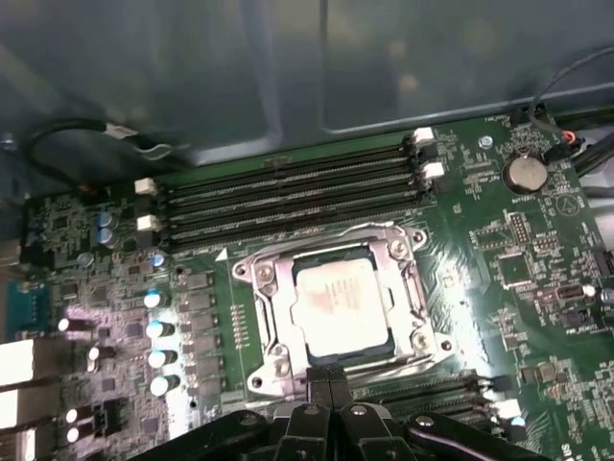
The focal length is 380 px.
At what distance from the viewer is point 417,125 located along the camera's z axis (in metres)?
0.217

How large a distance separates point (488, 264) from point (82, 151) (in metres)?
0.209

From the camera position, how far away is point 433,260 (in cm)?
19.8

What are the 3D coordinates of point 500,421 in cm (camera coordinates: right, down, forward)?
(8.5, 8.2, 16.5)

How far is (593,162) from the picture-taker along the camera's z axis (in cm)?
21.9

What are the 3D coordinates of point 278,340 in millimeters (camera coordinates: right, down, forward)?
(-13, 51, 184)

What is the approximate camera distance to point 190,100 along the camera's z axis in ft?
0.539

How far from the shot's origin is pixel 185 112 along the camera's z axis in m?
0.172

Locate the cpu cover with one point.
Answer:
[277,332]

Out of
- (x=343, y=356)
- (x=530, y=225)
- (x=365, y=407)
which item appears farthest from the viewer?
(x=530, y=225)

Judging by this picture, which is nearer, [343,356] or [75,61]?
[75,61]

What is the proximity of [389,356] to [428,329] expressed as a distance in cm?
2.3

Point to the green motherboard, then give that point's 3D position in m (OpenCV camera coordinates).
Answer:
(537, 240), at (0.123, 0.003, 0.199)

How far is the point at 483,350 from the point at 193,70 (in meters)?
0.182

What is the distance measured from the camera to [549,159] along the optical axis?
0.208 meters

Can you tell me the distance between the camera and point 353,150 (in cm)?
21.3

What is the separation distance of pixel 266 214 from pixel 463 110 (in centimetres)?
12.4

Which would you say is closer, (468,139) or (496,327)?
(496,327)

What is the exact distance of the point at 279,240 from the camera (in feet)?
0.663
